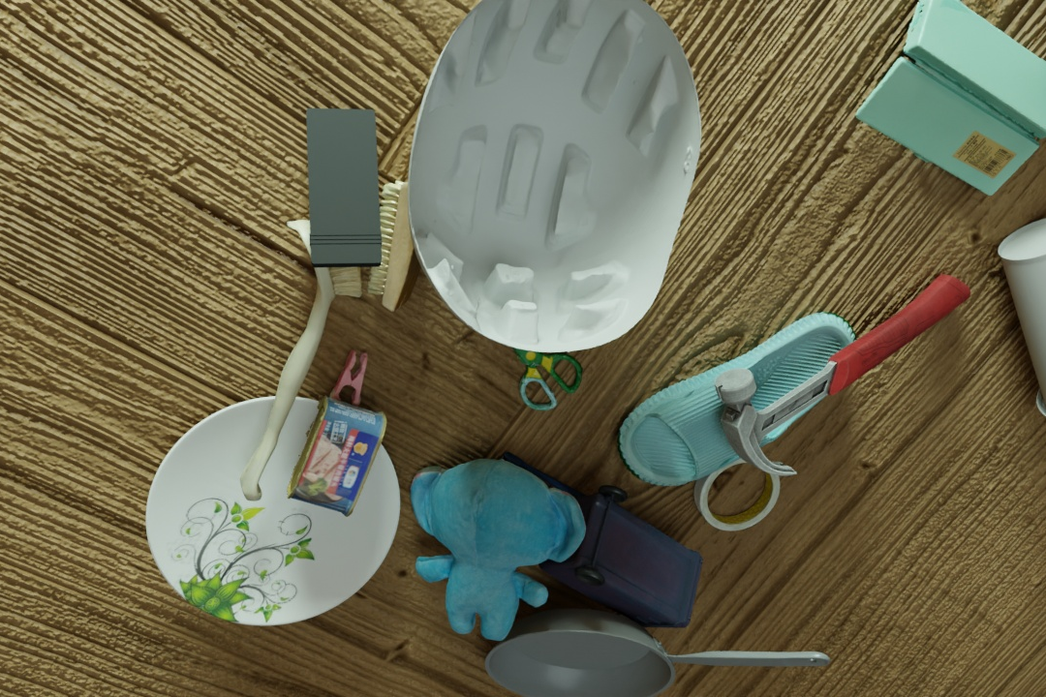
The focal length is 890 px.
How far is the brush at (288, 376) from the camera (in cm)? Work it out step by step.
Edge pixels: (311, 224), (258, 500)
Actual span across the view ~ 24.7 cm
Apparent span = sqrt((311 - 258)**2 + (500 - 224)**2) = 281 px
Depth = focal length * actual span / apparent span = 890 * 24.7 / 281 = 78.2 cm
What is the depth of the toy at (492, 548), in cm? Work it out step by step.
Edge pixels: (497, 459), (497, 641)
Actual span across the view ~ 18.1 cm
Apparent span = 641 - 459 = 182 px
Depth = focal length * actual span / apparent span = 890 * 18.1 / 182 = 88.5 cm
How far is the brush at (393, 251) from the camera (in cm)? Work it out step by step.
Edge pixels: (405, 181), (385, 308)
Actual span across the view ~ 11.2 cm
Apparent span = sqrt((405 - 385)**2 + (308 - 181)**2) = 129 px
Depth = focal length * actual span / apparent span = 890 * 11.2 / 129 = 77.3 cm
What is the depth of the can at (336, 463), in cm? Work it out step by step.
Edge pixels: (355, 406), (318, 506)
Actual span across the view ~ 9.7 cm
Apparent span = sqrt((355 - 318)**2 + (506 - 406)**2) = 107 px
Depth = focal length * actual span / apparent span = 890 * 9.7 / 107 = 80.7 cm
